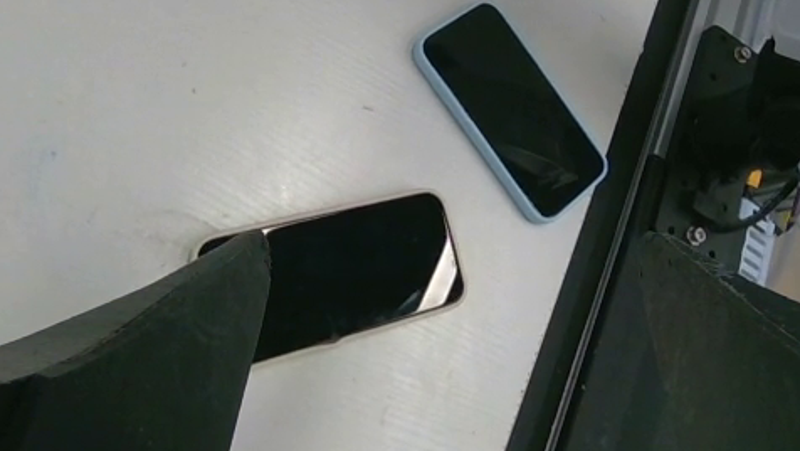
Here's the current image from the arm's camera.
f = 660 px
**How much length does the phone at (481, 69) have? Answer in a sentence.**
I'd say 145 mm.

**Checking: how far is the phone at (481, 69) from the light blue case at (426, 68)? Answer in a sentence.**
I get 38 mm.

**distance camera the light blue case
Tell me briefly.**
Close to 428 mm.

